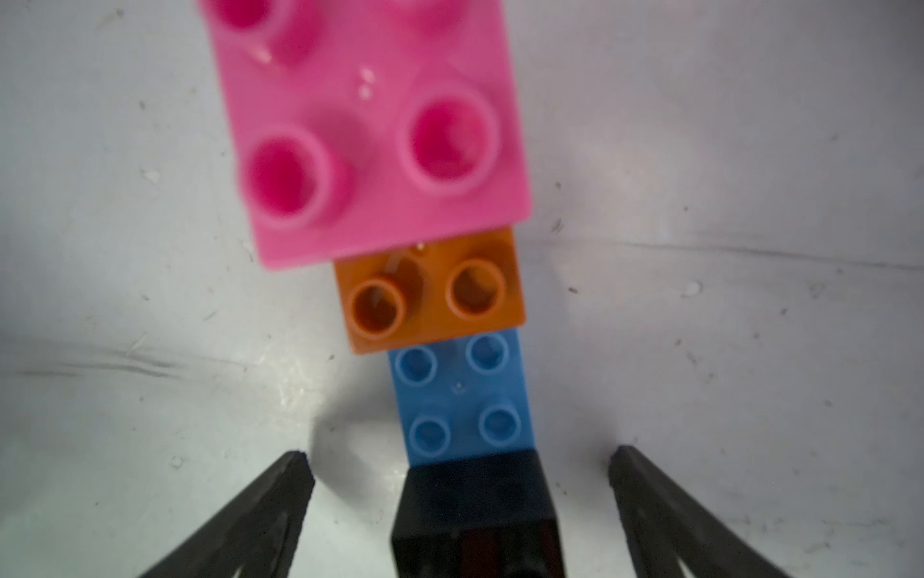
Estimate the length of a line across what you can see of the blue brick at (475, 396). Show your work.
Actual size ≈ 3.1 cm
Edge pixels: (398, 409), (525, 388)
Size in the image = √((525 - 398)² + (409 - 388)²) = 129 px
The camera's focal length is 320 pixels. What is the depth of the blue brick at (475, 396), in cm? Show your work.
Depth = focal length · actual size / size in the image = 320 · 3.1 / 129 = 7.7 cm
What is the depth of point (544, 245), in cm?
9.3
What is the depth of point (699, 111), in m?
0.087
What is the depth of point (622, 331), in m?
0.095
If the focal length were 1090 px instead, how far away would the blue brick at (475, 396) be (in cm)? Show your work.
Depth = focal length · actual size / size in the image = 1090 · 3.1 / 129 = 26.2 cm
